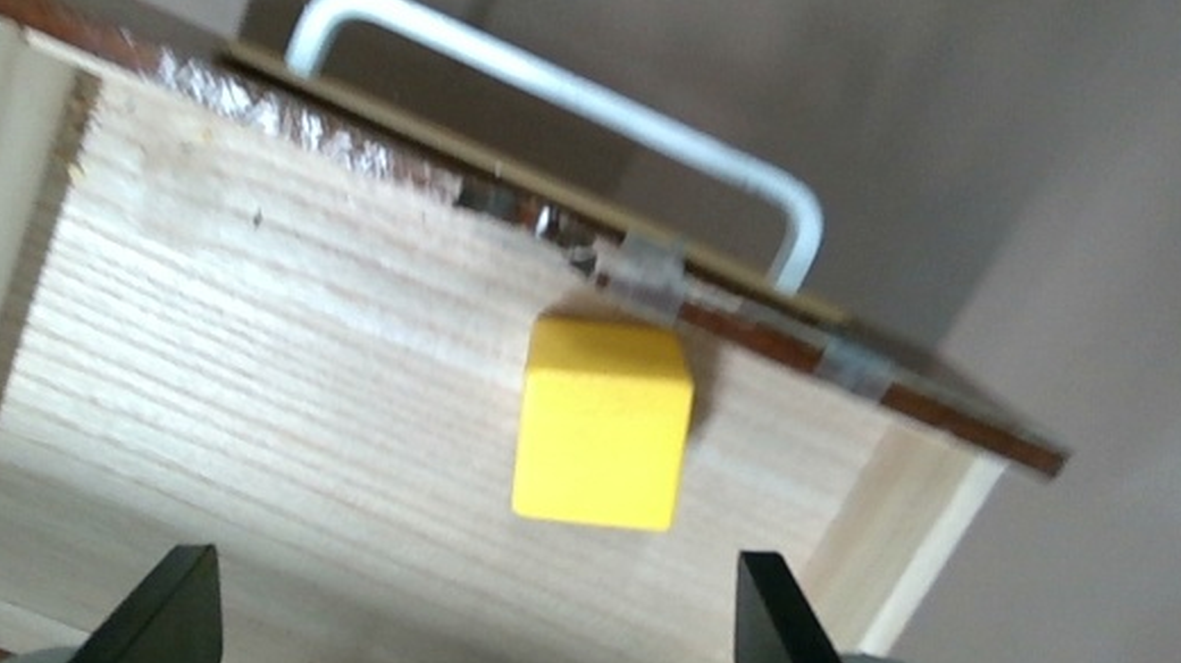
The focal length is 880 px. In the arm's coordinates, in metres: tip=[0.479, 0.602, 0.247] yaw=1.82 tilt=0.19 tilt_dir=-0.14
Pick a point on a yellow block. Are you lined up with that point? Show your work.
Yellow block: pixel (607, 384)
Where the gripper would land: (531, 343)
Gap right in the image ~ 0.023 m
Gap up in the image ~ -0.006 m
Image right, in the arm's axes = (cos(yaw), sin(yaw)) = (cos(1.82), sin(1.82)) = (-0.247, 0.969)
Image up, in the arm's axes = (-sin(yaw), cos(yaw)) = (-0.969, -0.247)
Move = gap right * image right + gap up * image up = 0.023 * (-0.247, 0.969) + (-0.006) * (-0.969, -0.247) = (0.000, 0.024) m
Goal = tip + move = (0.479, 0.602) + (0.000, 0.024) = (0.479, 0.626) m
Distance to move = sqrt(0.000**2 + 0.024**2) = 0.024 m
Lined up (within 0.02 m)? 0.024 >= 0.02, so no
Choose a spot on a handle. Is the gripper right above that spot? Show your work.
Handle: pixel (348, 1)
Where the gripper would land: (531, 343)
Gap right in the image ~ -0.050 m
Gap up in the image ~ 0.103 m
Image right, in the arm's axes = (cos(yaw), sin(yaw)) = (cos(1.82), sin(1.82)) = (-0.247, 0.969)
Image up, in the arm's axes = (-sin(yaw), cos(yaw)) = (-0.969, -0.247)
Move = gap right * image right + gap up * image up = -0.050 * (-0.247, 0.969) + 0.103 * (-0.969, -0.247) = (-0.087, -0.074) m
Goal = tip + move = (0.479, 0.602) + (-0.087, -0.074) = (0.392, 0.528) m
Distance to move = sqrt((-0.087)**2 + (-0.074)**2) = 0.114 m
Lined up (within 0.02 m)? 0.114 >= 0.02, so no
